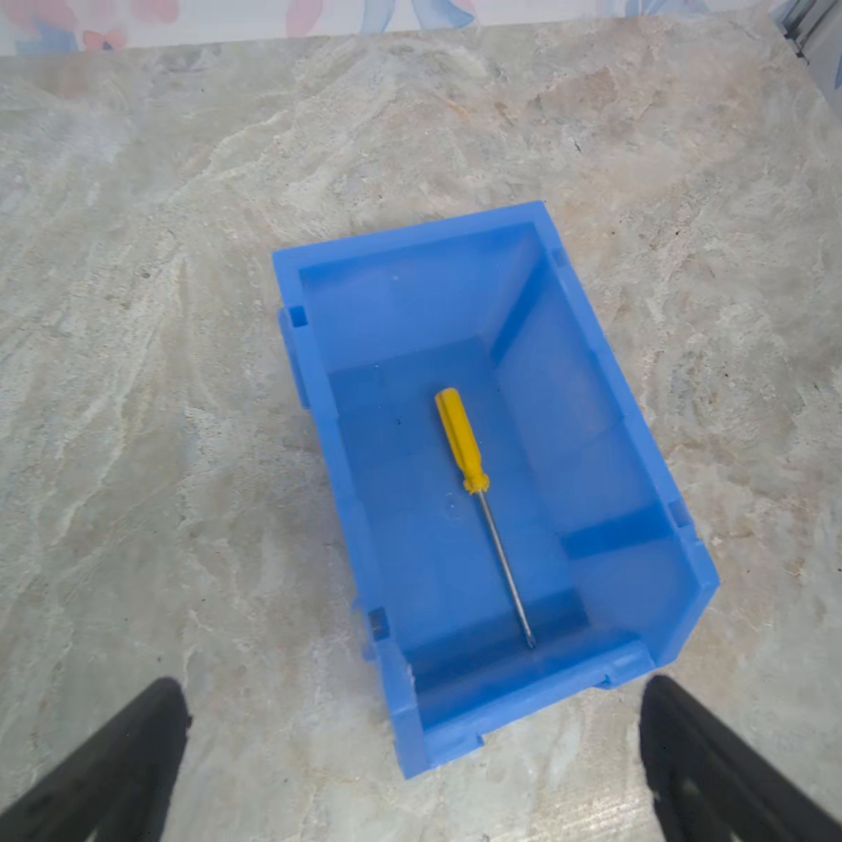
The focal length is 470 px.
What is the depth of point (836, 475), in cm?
36.2
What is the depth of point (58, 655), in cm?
26.6
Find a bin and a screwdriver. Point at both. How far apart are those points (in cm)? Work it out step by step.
Bin: pixel (566, 408), depth ≈ 27.3 cm
Screwdriver: pixel (468, 455), depth ≈ 31.4 cm
Offset across the image ≈ 5.9 cm
Depth offset = 31.4 − 27.3 = 4.1 cm
Total distance = √(offset across the image² + depth offset²) = √(5.9² + 4.1²) = 7.2 cm
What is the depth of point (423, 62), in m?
0.455
